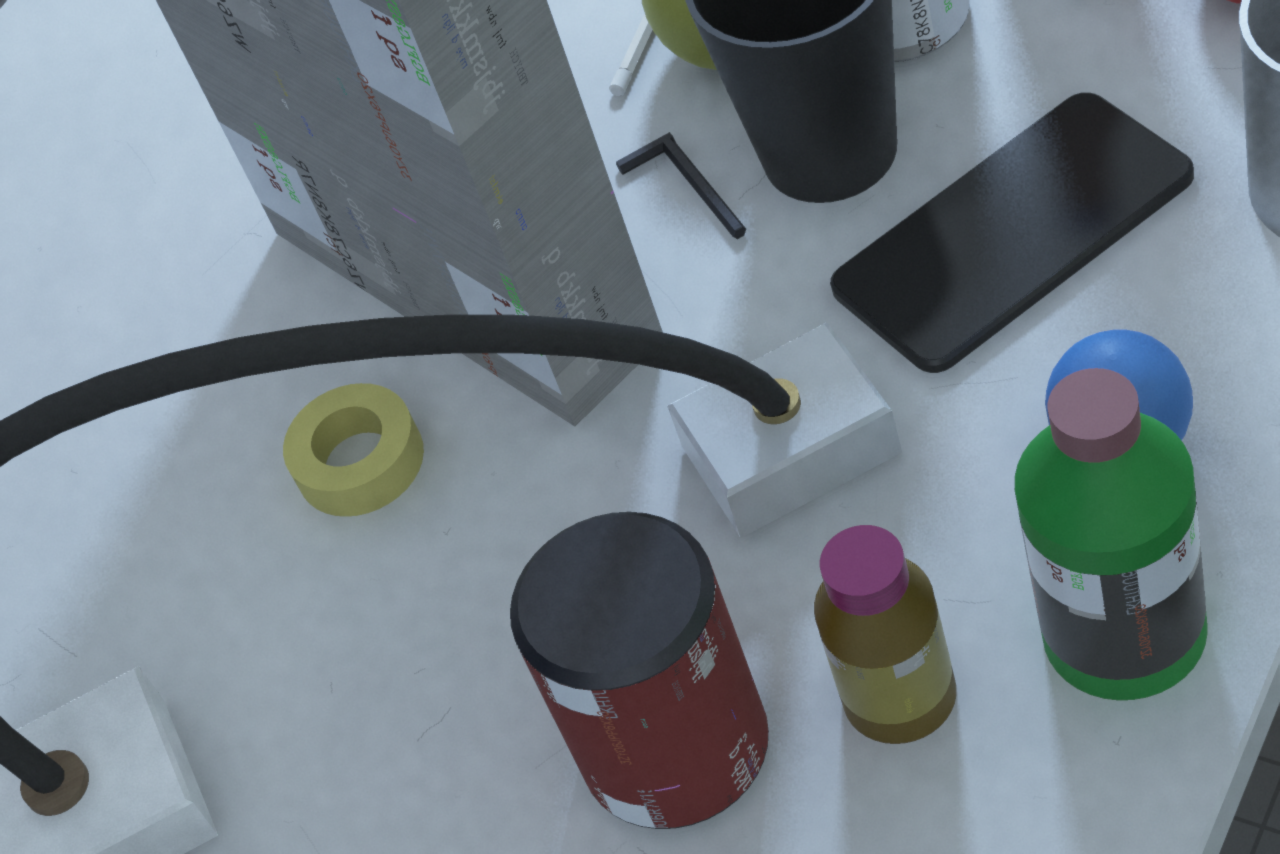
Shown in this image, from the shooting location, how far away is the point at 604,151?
1.148m

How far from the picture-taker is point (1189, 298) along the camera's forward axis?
101.8cm

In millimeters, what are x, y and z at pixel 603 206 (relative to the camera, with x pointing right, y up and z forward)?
(-15, 89, 995)

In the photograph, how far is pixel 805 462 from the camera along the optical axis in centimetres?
97.9

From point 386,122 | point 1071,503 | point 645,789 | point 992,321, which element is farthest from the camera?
point 992,321

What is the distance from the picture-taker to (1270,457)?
0.962 metres

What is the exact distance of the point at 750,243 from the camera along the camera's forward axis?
43.02 inches

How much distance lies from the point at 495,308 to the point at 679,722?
22.7cm

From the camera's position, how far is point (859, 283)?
1053mm

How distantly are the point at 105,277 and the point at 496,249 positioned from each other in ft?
0.946

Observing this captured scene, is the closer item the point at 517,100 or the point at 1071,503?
the point at 1071,503

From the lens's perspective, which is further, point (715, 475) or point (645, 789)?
point (715, 475)

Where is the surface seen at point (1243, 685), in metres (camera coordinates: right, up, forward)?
(0.222, -0.095, 0.905)

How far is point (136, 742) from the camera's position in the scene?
3.168 feet

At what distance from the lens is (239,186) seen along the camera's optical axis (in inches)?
46.90

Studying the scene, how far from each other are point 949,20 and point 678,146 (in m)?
0.137

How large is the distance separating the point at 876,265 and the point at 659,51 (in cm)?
19.0
